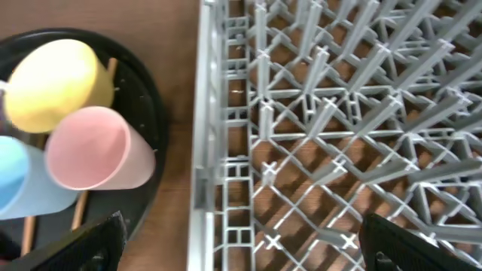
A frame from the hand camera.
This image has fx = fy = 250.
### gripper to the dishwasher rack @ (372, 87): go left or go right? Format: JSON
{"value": "right"}

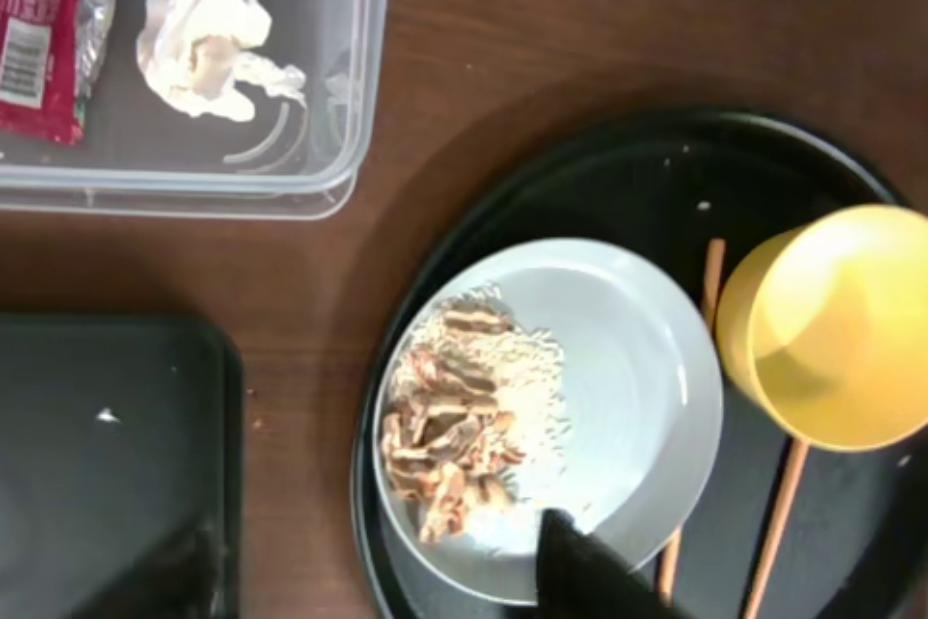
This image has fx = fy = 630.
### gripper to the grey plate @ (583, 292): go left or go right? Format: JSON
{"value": "right"}

